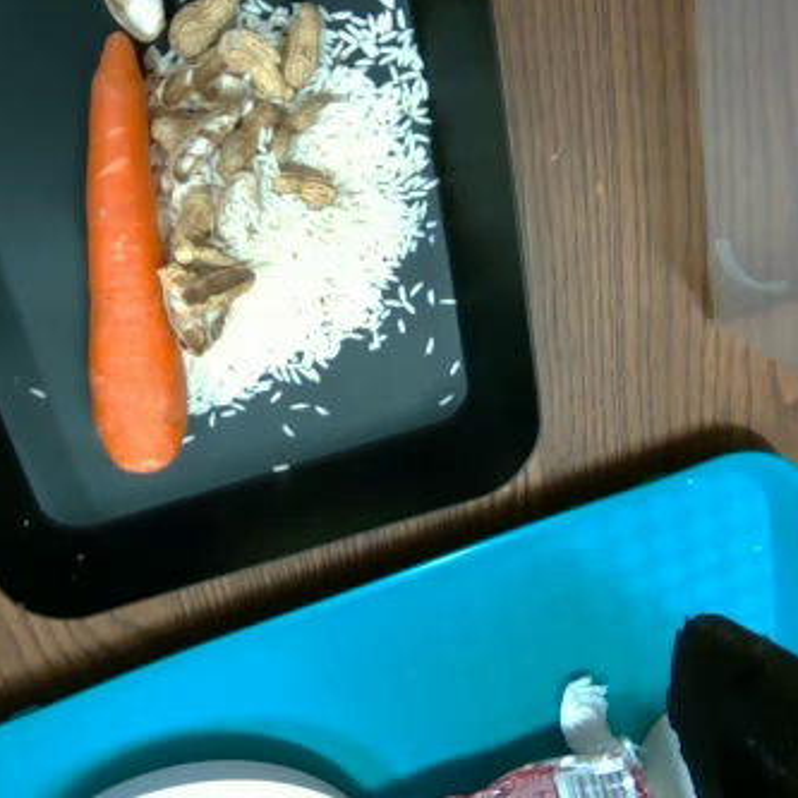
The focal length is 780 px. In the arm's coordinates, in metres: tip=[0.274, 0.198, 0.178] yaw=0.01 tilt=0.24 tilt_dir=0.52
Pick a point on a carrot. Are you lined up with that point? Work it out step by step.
Carrot: at (135, 351)
Where the gripper would land: (193, 309)
Error right in the image ≈ -0.018 m
Error up in the image ≈ -0.012 m
Image right, in the arm's axes = (cos(yaw), sin(yaw)) = (cos(0.01), sin(0.01)) = (1.000, 0.010)
Image up, in the arm's axes = (-sin(yaw), cos(yaw)) = (-0.010, 1.000)
Move = error right × image right + error up × image up = -0.018 × (1.000, 0.010) + (-0.012) × (-0.010, 1.000) = (-0.018, -0.012) m
Target = tip + move = (0.274, 0.198) + (-0.018, -0.012) = (0.256, 0.186) m
Length of the move = √((-0.018)² + (-0.012)²) = 0.022 m
Lined up (within 0.02 m)? 0.022 ≥ 0.02, so no
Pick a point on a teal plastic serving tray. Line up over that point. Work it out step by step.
Teal plastic serving tray: at (389, 691)
Where the gripper would land: (193, 309)
Error right in the image ≈ 0.082 m
Error up in the image ≈ -0.186 m
Image right, in the arm's axes = (cos(yaw), sin(yaw)) = (cos(0.01), sin(0.01)) = (1.000, 0.010)
Image up, in the arm's axes = (-sin(yaw), cos(yaw)) = (-0.010, 1.000)
Move = error right × image right + error up × image up = 0.082 × (1.000, 0.010) + (-0.186) × (-0.010, 1.000) = (0.084, -0.185) m
Target = tip + move = (0.274, 0.198) + (0.084, -0.185) = (0.358, 0.013) m
Length of the move = √(0.084² + (-0.185)²) = 0.203 m
Lined up already (within 0.02 m)? 0.203 ≥ 0.02, so no
